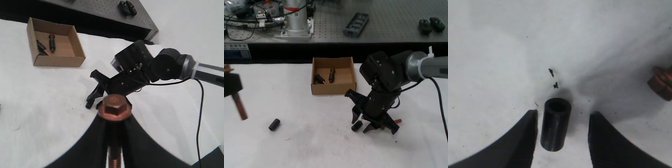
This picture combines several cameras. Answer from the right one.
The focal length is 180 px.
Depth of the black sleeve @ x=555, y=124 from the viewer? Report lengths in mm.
Approximately 117 millimetres.

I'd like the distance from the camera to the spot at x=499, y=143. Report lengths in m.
It's about 0.079 metres away.

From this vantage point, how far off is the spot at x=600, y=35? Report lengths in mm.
Roughly 97 millimetres.

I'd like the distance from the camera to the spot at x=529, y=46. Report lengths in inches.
Its depth is about 4.5 inches.

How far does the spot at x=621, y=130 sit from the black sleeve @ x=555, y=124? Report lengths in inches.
approx 1.7 inches

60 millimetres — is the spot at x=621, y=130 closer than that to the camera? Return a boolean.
False

